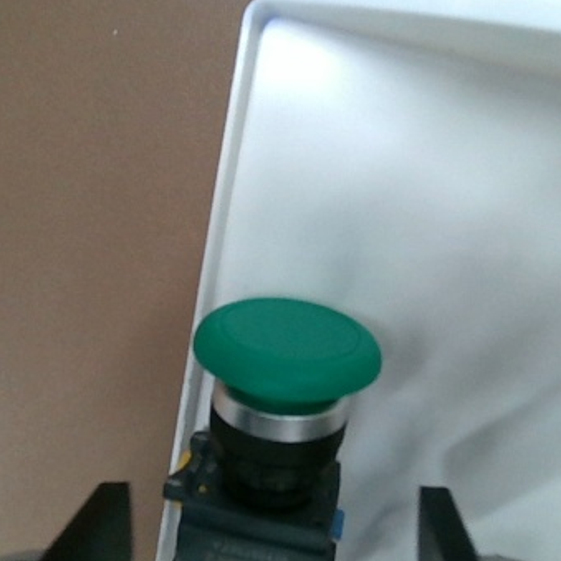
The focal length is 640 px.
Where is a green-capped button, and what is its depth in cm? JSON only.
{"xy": [285, 353], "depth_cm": 12.4}
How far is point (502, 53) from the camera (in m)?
0.12
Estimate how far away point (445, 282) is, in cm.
14.2
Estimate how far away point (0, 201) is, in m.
0.23
